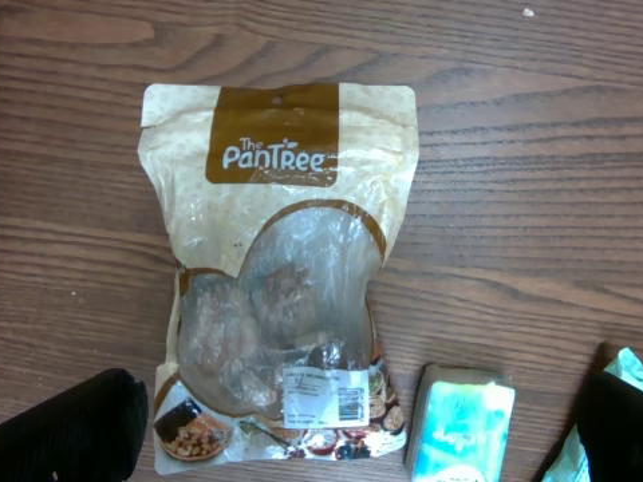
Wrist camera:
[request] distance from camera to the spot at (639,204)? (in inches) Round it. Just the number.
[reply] 10
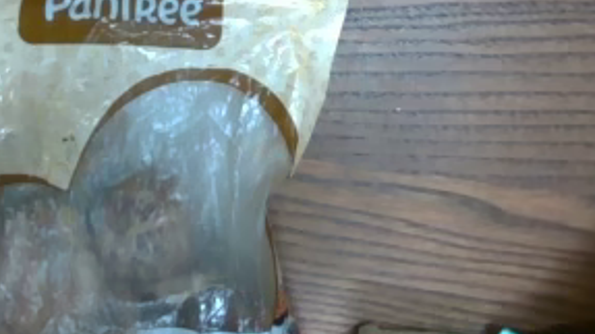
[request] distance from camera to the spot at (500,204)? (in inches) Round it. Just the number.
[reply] 11
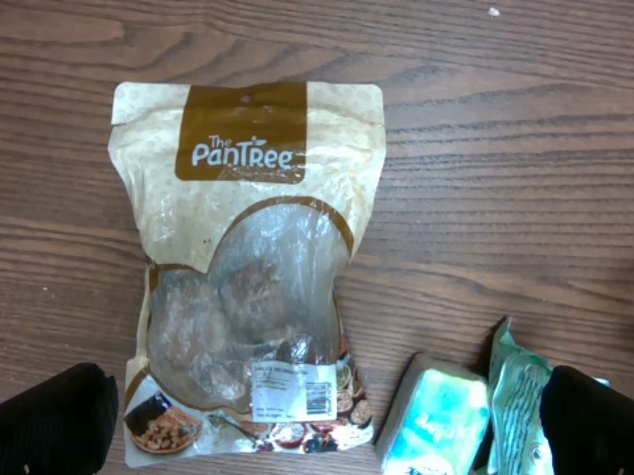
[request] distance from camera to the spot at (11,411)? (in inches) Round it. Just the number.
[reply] 3
